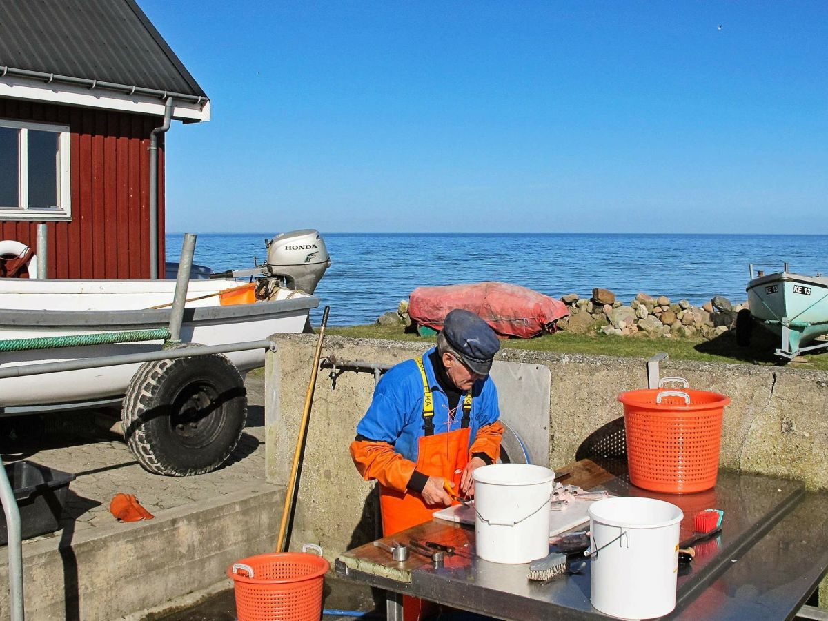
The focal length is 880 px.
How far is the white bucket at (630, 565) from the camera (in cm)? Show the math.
Edges: (635, 496), (635, 619)
Actual span across the view ≈ 38.6 cm
Apparent span = 619 − 496 = 123 px
Depth = focal length × actual span / apparent span = 880 × 38.6 / 123 = 276.2 cm
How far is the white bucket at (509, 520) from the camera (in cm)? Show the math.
Edges: (514, 464), (514, 564)
Actual span across the view ≈ 36.7 cm
Apparent span = 564 − 464 = 100 px
Depth = focal length × actual span / apparent span = 880 × 36.7 / 100 = 323.0 cm
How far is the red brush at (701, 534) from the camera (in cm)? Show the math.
Edges: (717, 509), (690, 559)
Actual span across the view ≈ 22.7 cm
Apparent span = √((717 − 690)² + (559 − 509)²) = 57 px
Depth = focal length × actual span / apparent span = 880 × 22.7 / 57 = 350.5 cm
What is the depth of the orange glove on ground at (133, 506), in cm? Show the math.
Edges: (112, 515), (153, 515)
Actual span across the view ≈ 28.6 cm
Apparent span = 153 − 112 = 41 px
Depth = focal length × actual span / apparent span = 880 × 28.6 / 41 = 613.9 cm
